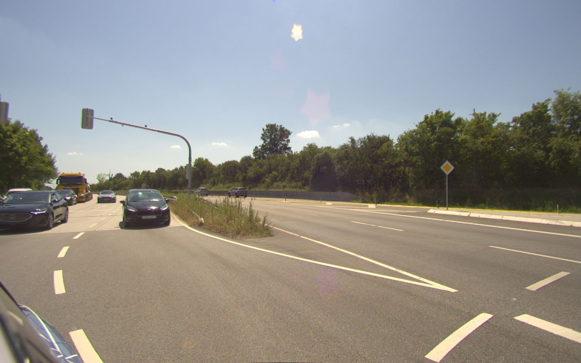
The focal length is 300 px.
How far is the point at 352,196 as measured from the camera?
36.3 meters

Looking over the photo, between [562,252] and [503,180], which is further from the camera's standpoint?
[503,180]

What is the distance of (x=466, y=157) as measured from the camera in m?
31.8

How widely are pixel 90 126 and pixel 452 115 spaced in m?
34.8

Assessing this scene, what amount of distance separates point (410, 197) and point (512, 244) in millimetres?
25934

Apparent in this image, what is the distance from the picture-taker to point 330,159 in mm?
40853

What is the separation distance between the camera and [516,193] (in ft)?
90.0

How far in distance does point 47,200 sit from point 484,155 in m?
34.8

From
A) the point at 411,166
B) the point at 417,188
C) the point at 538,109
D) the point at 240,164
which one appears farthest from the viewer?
the point at 240,164

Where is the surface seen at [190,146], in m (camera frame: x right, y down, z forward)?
(-7.06, -2.41, 22.22)

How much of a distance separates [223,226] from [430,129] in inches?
1144

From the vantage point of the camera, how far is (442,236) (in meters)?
8.99

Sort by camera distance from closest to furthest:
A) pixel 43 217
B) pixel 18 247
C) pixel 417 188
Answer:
pixel 18 247 < pixel 43 217 < pixel 417 188

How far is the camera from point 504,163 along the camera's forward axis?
3155 centimetres

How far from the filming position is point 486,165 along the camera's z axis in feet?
96.8

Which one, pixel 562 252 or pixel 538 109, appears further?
pixel 538 109

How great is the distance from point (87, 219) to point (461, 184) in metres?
32.5

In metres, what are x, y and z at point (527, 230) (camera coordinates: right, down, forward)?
(7.79, 1.58, 9.75)

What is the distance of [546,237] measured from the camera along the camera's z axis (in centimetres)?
845

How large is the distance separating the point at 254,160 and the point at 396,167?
31.3 m

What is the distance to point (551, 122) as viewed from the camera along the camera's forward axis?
27.3m

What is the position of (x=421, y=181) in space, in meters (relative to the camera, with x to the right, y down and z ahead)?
(14.64, 0.15, 32.60)

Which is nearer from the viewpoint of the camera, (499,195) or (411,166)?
(499,195)
